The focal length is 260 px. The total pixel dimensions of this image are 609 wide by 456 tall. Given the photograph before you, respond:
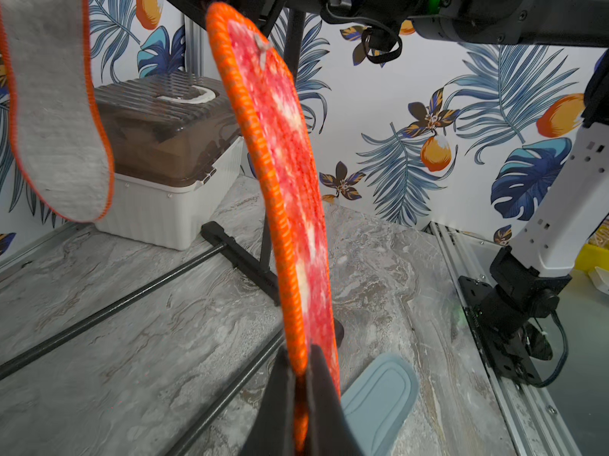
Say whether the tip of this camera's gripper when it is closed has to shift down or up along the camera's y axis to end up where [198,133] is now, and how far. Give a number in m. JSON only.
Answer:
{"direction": "up", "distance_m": 0.182}

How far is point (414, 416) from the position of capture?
1.124 ft

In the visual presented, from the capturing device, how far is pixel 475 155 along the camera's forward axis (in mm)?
627

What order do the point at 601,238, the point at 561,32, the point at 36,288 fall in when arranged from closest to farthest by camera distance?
the point at 561,32
the point at 36,288
the point at 601,238

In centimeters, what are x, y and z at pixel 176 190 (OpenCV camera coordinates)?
(-19.0, -5.2, 37.4)

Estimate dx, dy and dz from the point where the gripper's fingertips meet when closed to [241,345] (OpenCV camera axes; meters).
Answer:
(-0.086, 0.104, 0.258)

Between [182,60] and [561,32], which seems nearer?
[561,32]

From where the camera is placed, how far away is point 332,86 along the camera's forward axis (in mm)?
613

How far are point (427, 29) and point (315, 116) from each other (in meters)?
0.485

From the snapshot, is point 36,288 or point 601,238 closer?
point 36,288

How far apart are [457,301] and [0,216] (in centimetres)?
78.1

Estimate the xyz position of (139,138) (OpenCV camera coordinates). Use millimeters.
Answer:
(-230, -117, 346)

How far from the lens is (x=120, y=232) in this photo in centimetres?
43.5

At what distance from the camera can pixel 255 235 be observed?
0.534 meters

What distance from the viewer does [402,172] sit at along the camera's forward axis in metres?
0.687

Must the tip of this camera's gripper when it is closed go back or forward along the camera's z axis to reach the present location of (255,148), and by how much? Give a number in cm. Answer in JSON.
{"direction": "back", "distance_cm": 2.9}

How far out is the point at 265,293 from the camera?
1.411 feet

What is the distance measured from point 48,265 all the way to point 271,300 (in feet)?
1.085

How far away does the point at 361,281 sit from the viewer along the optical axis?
504 mm

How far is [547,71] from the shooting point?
51.3 centimetres

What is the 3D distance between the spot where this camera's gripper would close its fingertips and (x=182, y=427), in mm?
268

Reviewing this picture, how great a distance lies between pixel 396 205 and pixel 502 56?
1.241 feet

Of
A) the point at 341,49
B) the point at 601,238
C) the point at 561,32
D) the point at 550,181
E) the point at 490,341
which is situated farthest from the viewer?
the point at 601,238

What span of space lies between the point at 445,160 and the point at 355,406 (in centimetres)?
57.2

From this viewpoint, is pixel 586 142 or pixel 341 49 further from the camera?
pixel 341 49

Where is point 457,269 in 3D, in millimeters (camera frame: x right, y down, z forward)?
(352, 89, 598)

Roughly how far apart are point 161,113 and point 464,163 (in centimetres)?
66.9
